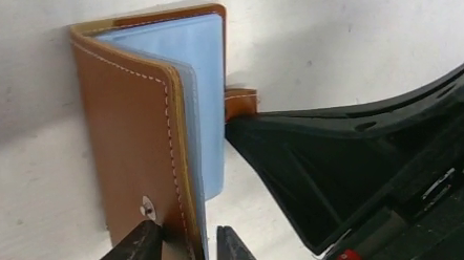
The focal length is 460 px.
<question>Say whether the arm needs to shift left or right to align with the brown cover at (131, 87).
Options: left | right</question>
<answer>left</answer>
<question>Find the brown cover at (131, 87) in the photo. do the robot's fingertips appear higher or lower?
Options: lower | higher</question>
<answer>lower</answer>
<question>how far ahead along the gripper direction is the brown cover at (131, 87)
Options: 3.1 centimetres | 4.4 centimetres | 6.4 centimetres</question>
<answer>3.1 centimetres</answer>
